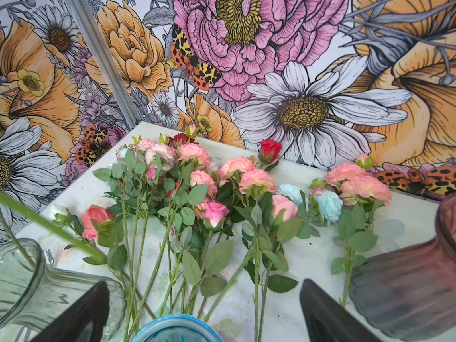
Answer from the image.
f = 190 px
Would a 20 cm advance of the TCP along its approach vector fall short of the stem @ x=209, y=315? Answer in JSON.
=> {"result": false}
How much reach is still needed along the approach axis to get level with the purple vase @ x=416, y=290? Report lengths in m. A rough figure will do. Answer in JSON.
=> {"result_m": 0.08}
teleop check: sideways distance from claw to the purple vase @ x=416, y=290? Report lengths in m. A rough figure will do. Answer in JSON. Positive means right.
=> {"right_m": 0.24}
